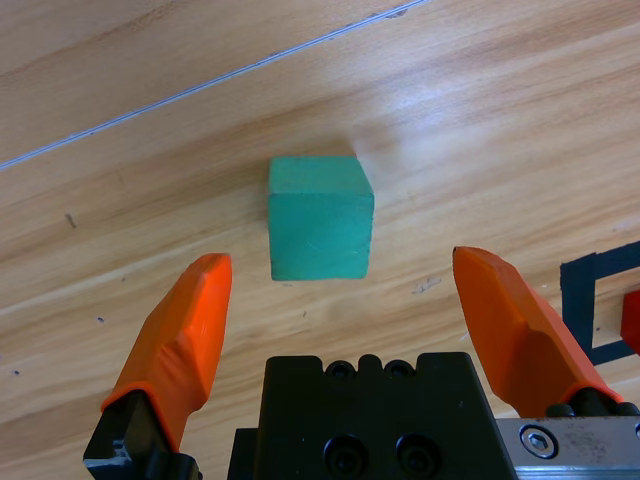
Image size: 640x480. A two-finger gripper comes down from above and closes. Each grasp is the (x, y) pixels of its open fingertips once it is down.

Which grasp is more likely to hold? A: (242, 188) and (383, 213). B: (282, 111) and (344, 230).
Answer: A

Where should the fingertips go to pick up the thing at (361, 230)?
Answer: [[245, 204], [383, 206]]

